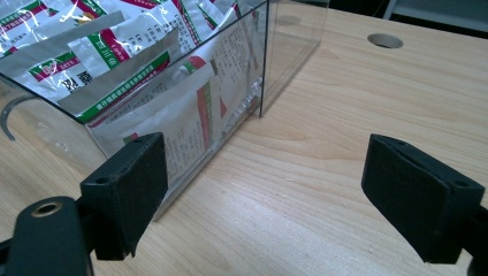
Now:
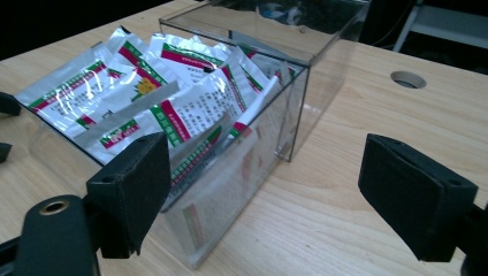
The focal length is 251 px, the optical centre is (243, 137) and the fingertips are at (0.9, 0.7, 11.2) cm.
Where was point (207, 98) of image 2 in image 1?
[156, 30]
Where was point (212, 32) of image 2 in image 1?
out of view
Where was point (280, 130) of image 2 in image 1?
[245, 77]
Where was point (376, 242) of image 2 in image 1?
[349, 187]
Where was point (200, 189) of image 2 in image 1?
[144, 117]
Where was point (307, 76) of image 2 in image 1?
[267, 15]
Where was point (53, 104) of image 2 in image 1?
out of view
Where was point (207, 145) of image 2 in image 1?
[152, 71]
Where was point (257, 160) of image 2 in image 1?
[218, 103]
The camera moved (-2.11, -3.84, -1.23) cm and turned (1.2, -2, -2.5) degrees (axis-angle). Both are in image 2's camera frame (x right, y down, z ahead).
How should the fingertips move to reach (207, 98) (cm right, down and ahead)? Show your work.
In image 1: (156, 30)
Lens distortion: small
Corrected for the turn = (156, 30) rotated by (-1.2, 2, 2.5) degrees = (171, 34)
Shift in y = 34 − 98 = -64 px
Pixels from centre = 34 − 137 = -103 px
Depth = (focal length × move down − pixels from centre × move ahead) / shift = (251 × (-3.84) − (-103) × (-1.23)) / (-64) = (-963.84 − 126.69) / (-64) = -1090.53 / (-64) = 17.0 cm
Right of the camera = (x − centre x) × depth / focal length = (207 − 243) × 17.0 / 251 = -2.4 cm
Down from the camera = (y − centre y) × depth / focal length = (98 − 137) × 17.0 / 251 = -2.6 cm
From the fingertips = (right, down, depth) − fingertips = (-2.4, -2.6, 17.0) − (0.9, 0.7, 11.2) = (-3.3, -3.3, 5.8) cm
Would the fingertips close on that exact spot? no
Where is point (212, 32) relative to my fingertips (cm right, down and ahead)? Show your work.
In image 1: out of view, so can't triangulate
Depth ≈ 23.3 cm
Right of the camera = (x − centre x) × depth / focal length = (212 − 243) × 23.3 / 251 = -2.9 cm
Down from the camera = (y − centre y) × depth / focal length = (32 − 137) × 23.3 / 251 = -9.7 cm
From the fingertips = (right, down, depth) − fingertips = (-2.9, -9.7, 23.3) − (0.9, 0.7, 11.2) = (-3.8, -10.4, 12.1) cm
Would the fingertips close on that exact spot? no
